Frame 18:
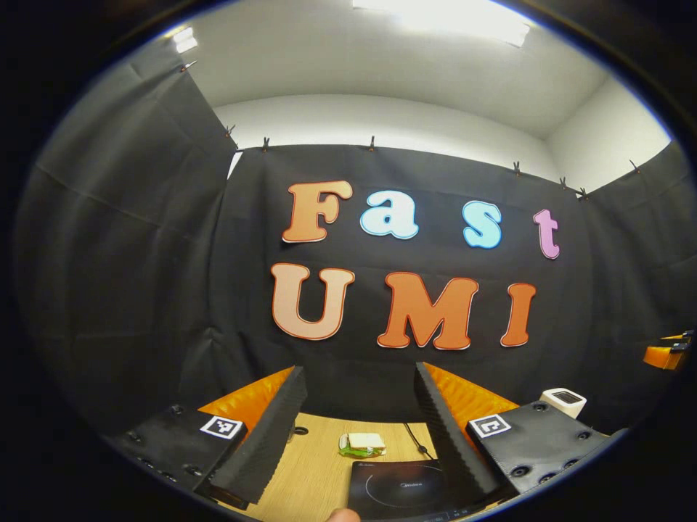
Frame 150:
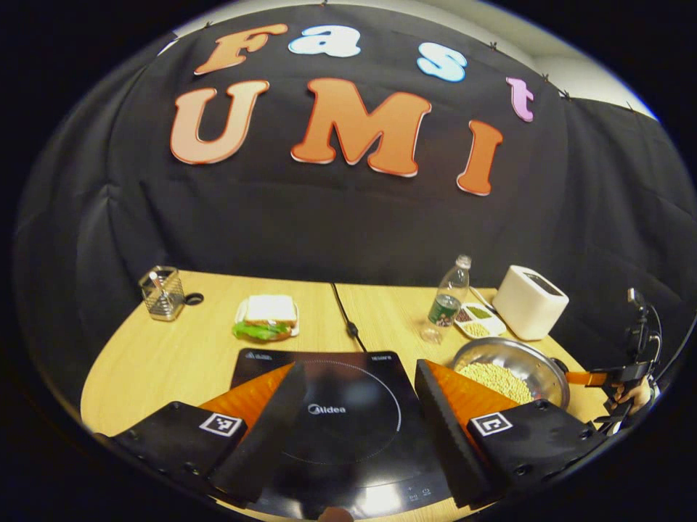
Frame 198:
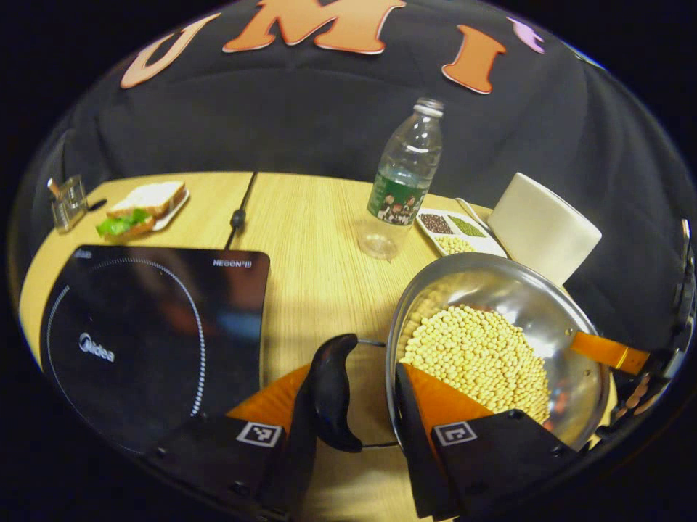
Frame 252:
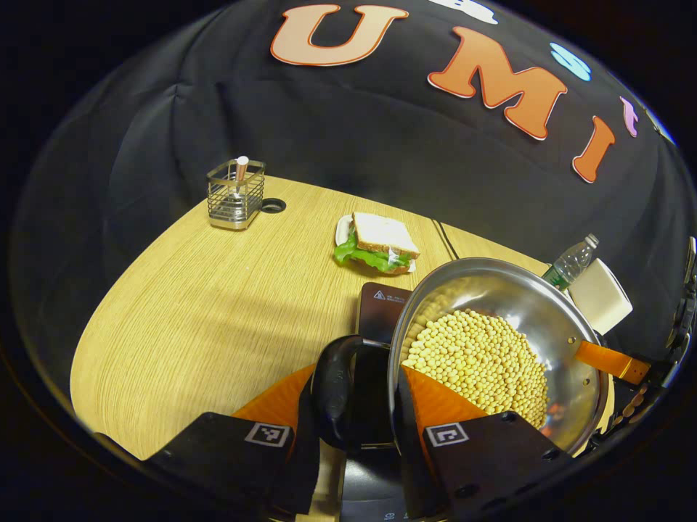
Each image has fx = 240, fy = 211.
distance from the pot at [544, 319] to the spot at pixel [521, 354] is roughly 66 millimetres
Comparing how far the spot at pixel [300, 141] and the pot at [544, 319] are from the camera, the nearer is the pot at [544, 319].
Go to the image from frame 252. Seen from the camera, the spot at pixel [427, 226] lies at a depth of 600 millimetres.
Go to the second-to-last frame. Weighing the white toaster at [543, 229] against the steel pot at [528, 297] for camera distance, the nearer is the steel pot.
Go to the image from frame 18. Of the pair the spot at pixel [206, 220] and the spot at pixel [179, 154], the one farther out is the spot at pixel [206, 220].
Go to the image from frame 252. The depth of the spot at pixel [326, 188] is 575 millimetres.
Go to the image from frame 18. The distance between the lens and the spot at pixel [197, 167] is 646 millimetres.
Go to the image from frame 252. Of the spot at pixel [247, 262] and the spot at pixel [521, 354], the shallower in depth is the spot at pixel [521, 354].
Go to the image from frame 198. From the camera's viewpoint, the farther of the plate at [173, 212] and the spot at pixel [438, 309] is the plate at [173, 212].
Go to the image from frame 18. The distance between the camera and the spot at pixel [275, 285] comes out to 787 millimetres.
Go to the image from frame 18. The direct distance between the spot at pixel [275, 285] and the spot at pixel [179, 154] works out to 634 millimetres.
